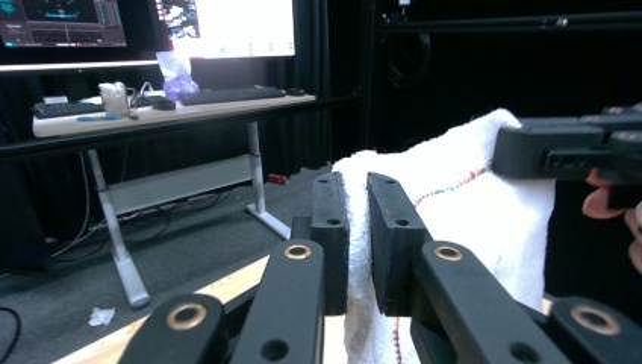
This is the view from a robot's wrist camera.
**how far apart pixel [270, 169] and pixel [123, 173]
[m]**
Around 0.98 metres.

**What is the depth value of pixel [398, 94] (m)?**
Around 1.49 metres.

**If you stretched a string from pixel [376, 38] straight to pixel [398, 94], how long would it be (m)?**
Around 0.27 metres.

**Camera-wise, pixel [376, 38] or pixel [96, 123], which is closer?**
Pixel [96, 123].

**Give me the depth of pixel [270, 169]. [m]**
Around 2.41 metres.

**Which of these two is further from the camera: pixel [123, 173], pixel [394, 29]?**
Pixel [123, 173].

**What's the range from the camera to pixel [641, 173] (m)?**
Around 0.15 metres.

